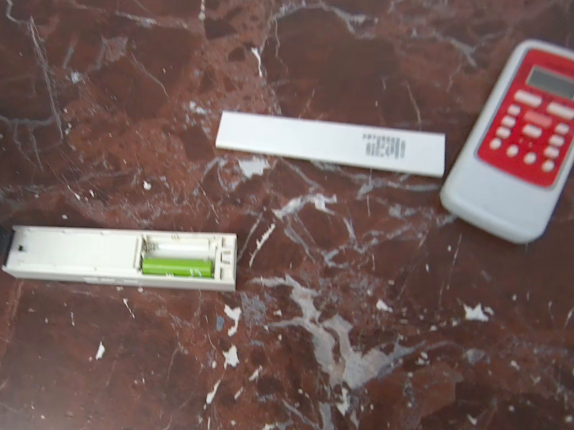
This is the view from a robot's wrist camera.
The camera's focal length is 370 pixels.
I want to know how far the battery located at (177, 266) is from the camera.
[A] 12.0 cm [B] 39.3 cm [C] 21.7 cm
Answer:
C
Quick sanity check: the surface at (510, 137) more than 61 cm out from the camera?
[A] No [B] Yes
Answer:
A
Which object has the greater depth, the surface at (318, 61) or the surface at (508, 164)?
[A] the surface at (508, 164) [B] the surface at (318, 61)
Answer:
B
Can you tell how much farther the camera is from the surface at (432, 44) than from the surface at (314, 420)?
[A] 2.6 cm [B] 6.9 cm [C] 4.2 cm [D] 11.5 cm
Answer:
D
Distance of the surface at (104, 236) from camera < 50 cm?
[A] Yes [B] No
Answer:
A
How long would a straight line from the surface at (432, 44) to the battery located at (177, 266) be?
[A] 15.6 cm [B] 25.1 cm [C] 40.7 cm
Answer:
B
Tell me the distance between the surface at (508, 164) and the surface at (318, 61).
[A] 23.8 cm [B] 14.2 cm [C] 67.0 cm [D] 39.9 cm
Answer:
B
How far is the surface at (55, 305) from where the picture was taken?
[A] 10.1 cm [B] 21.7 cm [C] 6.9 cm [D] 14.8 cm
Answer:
B
